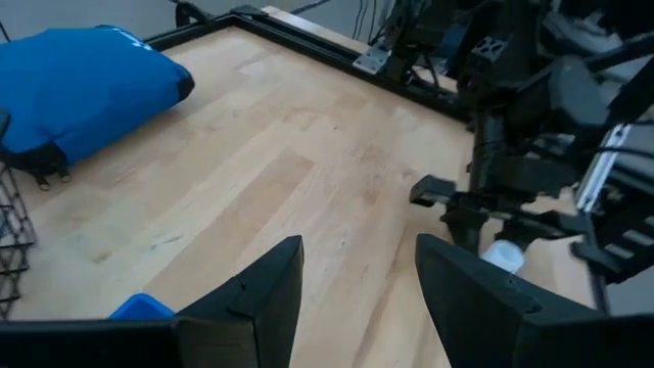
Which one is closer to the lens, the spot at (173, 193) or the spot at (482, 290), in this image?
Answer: the spot at (482, 290)
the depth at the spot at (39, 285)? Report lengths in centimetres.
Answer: 26.8 cm
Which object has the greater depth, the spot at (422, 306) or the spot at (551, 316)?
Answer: the spot at (422, 306)
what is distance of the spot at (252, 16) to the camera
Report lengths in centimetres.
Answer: 73.1 cm
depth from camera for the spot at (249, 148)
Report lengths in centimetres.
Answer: 44.7 cm
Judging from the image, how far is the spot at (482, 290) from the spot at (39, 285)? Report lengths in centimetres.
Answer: 34.1 cm
